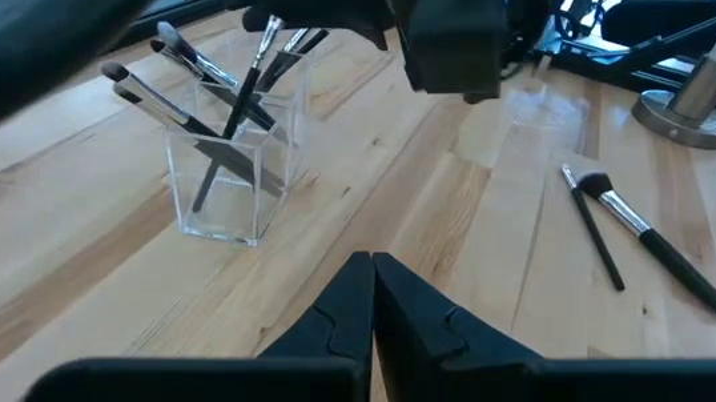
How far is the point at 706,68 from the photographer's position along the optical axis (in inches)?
18.19

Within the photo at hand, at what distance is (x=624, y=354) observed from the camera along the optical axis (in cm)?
26.1

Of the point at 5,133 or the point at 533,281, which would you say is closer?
the point at 533,281

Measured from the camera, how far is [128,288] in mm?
244

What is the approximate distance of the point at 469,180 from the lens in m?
0.37

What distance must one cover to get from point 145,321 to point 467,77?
208 mm

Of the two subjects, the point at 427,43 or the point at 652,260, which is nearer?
the point at 427,43

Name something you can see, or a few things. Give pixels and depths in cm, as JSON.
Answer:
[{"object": "container", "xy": [232, 169], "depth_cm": 25.4}]

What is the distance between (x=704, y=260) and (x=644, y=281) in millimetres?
69

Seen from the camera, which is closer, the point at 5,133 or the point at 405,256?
the point at 405,256

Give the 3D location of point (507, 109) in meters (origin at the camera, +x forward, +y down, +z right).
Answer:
(0.477, -0.099, 0.162)

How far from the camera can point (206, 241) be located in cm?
27.6

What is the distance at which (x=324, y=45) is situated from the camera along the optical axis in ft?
1.75

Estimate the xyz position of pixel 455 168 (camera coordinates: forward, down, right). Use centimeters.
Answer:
(37.8, -2.8, 8.4)

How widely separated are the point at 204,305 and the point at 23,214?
143 millimetres

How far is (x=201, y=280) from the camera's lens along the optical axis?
0.837ft

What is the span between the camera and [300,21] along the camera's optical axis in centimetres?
23.3

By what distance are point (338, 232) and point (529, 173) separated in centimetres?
19.3
